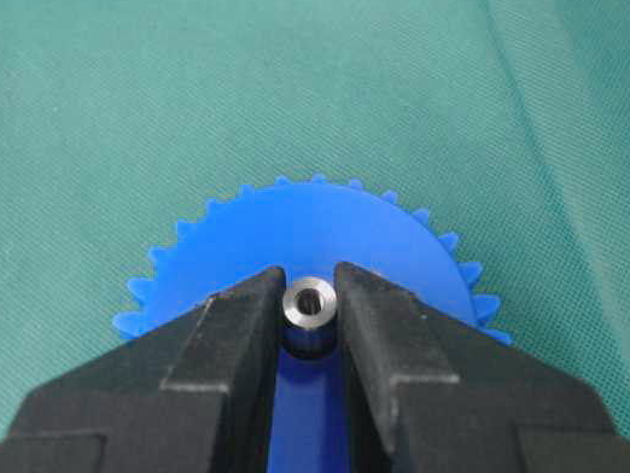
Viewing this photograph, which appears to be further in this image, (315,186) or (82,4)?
(82,4)

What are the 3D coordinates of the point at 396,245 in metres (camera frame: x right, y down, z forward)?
(0.018, 0.002, 0.177)

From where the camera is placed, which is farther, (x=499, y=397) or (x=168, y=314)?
(x=168, y=314)

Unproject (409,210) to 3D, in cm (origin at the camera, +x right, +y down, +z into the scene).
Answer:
(2.7, -0.7, 22.1)

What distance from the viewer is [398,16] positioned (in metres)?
0.25

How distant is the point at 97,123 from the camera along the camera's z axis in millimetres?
234

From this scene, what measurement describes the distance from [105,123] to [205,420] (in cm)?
16.9

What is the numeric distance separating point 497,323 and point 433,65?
0.272 feet

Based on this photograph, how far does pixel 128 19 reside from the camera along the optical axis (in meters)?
0.25

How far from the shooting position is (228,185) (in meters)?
0.23

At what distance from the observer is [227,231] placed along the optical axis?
0.592ft

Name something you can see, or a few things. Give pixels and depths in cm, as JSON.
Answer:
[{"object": "gear", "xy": [313, 244], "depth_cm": 17.6}, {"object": "shaft", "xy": [310, 303], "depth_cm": 16.3}]

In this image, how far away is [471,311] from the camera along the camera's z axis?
0.586 ft

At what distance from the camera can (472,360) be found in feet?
0.32

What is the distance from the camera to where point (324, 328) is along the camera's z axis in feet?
0.52

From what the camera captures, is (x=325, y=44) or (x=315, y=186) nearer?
(x=315, y=186)

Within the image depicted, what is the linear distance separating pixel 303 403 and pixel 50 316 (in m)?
0.08

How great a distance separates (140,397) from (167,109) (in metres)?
0.16
